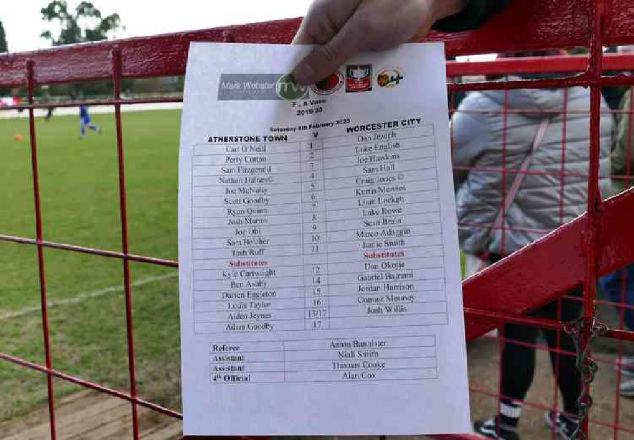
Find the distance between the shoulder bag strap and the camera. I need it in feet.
13.4

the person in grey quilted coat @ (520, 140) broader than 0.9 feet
Yes.

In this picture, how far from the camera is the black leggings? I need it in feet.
13.9

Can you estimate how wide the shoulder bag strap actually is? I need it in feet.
0.1

